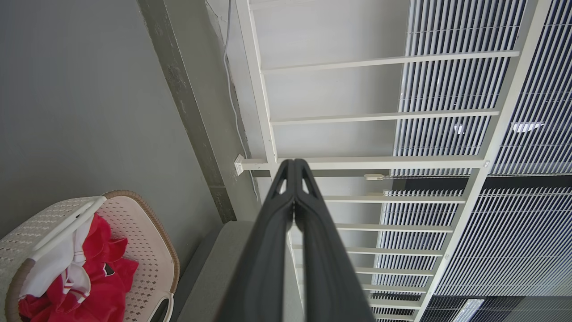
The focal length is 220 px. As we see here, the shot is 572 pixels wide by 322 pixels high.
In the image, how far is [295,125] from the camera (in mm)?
1093

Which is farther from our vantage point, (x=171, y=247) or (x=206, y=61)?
(x=206, y=61)

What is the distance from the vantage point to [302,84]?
0.994 m

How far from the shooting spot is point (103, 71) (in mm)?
465

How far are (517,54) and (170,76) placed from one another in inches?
41.47

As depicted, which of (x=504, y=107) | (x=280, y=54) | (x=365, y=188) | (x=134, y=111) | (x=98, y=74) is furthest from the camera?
(x=365, y=188)

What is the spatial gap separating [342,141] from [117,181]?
3.034ft

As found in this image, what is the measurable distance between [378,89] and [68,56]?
1.006m

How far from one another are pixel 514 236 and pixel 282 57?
148.9 centimetres

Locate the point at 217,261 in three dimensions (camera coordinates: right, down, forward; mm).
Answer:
(-205, 320, 652)

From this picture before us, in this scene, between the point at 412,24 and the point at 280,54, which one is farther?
the point at 280,54

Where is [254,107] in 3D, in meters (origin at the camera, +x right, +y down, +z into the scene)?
(-0.154, -0.233, 1.068)

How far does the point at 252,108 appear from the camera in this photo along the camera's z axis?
106.9cm

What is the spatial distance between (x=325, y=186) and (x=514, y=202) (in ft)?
2.923

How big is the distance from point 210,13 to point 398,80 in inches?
31.22

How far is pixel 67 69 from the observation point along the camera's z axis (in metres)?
0.394

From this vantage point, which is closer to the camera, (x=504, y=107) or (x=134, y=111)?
(x=134, y=111)

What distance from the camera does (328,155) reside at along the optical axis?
117.1 cm

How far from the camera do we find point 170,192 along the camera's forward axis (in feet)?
2.198

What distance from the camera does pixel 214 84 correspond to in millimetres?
800

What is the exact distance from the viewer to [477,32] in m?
0.656

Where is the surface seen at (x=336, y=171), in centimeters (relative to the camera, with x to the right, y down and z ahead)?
(26.2, 8.9, 113.3)

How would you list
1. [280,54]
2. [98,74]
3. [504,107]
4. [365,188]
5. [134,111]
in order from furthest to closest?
[365,188]
[280,54]
[504,107]
[134,111]
[98,74]
